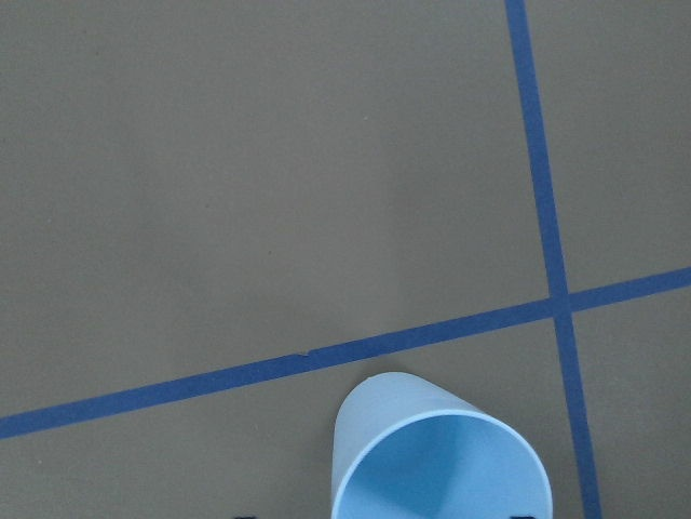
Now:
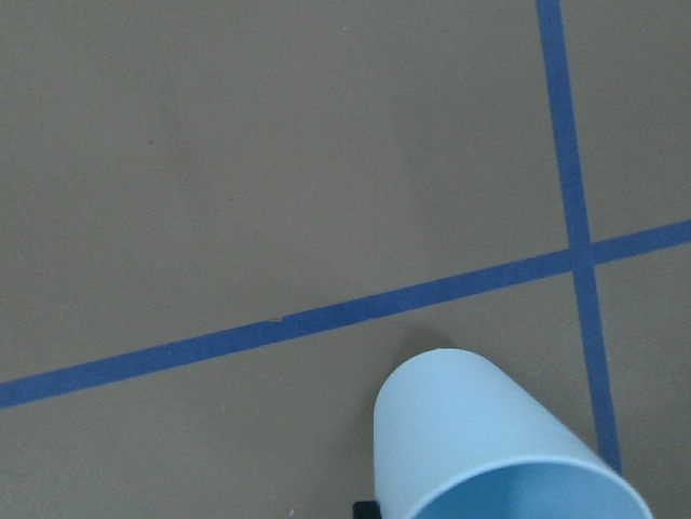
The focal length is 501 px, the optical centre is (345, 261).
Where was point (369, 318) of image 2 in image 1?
[381, 353]
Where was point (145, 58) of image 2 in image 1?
[206, 141]
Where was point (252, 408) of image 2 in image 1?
[281, 428]
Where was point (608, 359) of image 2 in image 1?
[585, 393]
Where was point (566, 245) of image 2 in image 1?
[547, 295]
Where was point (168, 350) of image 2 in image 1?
[214, 377]
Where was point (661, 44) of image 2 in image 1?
[625, 131]
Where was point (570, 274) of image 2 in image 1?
[551, 319]
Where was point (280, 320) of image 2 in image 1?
[307, 354]
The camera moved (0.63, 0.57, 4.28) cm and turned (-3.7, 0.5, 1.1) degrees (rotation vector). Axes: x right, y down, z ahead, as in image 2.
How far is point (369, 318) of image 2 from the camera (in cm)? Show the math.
Same point in image 1: (381, 353)
Lens distortion: small
With the camera's turn undone = (381, 353) rotated by (3.7, -0.5, -1.1) degrees = (378, 319)
Shift in x = 378 - 369 = 9 px, too small to triangulate
Estimated depth: about 20.9 cm
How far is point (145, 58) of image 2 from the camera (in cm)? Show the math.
Same point in image 1: (206, 141)
Lens distortion: small
With the camera's turn undone = (206, 141) rotated by (3.7, -0.5, -1.1) degrees = (196, 109)
Shift in x = 196 - 145 = 51 px
Pixels from centre = 196 - 345 = -149 px
Depth = (focal length * move right - pixels from centre * move ahead) / shift = (501 * 0.63 - (-149) * 4.28) / 51 = (315.63 - (-637.72)) / 51 = 953.35 / 51 = 18.7 cm
